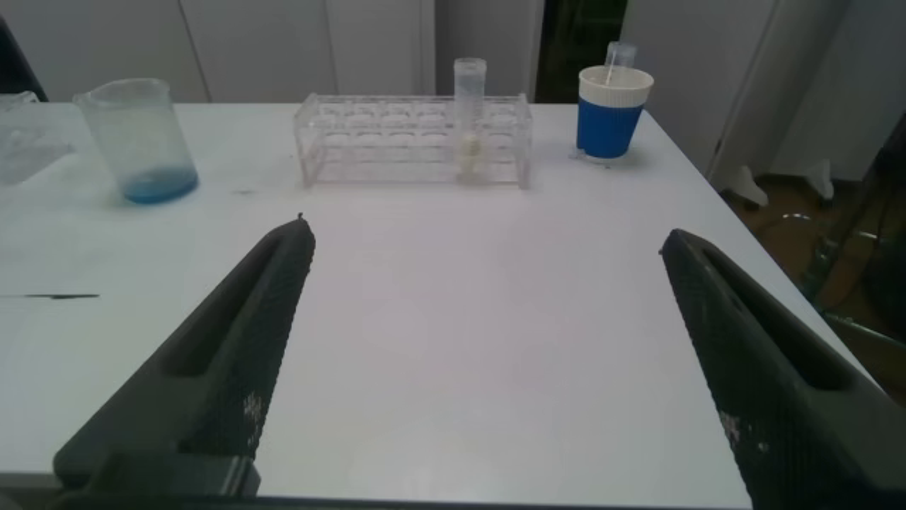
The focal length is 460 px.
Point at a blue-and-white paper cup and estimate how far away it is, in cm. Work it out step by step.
Pixel: (612, 101)
Edge pixels: (613, 157), (617, 66)
Apparent size = √((617 − 613)² + (157 − 66)²) = 91 px
True size ≈ 9.7 cm
Distance from the camera = focal length × true size ÷ apparent size = 460 × 9.7 ÷ 91 = 49.0 cm
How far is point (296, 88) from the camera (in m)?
1.376
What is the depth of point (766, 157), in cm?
173.0
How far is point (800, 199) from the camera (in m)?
1.721
